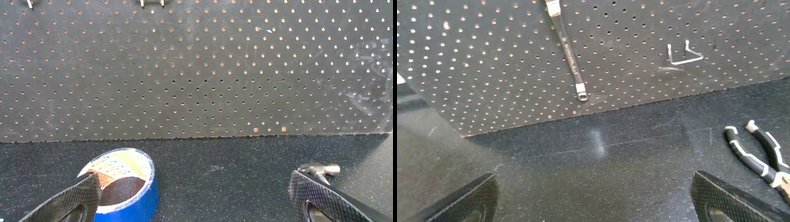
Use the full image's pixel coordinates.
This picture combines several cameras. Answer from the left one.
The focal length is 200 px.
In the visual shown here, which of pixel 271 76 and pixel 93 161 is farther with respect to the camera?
pixel 271 76

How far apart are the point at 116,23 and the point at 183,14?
9.8 centimetres

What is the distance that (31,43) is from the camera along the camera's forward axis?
11.74 inches

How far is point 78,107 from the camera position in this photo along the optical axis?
0.338 metres

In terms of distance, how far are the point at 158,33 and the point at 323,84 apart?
280 millimetres

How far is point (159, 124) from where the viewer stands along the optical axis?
0.353 metres

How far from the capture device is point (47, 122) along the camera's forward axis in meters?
0.347

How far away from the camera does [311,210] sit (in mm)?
82

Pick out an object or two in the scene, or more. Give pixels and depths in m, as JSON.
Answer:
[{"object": "blue tape roll", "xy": [123, 181], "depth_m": 0.284}]

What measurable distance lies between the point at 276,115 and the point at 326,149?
0.101m

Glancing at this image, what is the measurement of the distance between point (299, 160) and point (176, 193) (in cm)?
19.9

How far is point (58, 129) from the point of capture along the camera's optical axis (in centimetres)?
35.2

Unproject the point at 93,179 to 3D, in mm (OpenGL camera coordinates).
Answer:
(-46, -30, -90)

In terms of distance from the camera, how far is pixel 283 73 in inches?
12.77

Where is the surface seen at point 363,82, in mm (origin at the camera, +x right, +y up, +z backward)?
(284, 50, -336)

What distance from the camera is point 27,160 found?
322 millimetres

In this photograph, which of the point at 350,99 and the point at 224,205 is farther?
the point at 350,99

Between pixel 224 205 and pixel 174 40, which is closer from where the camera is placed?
pixel 224 205
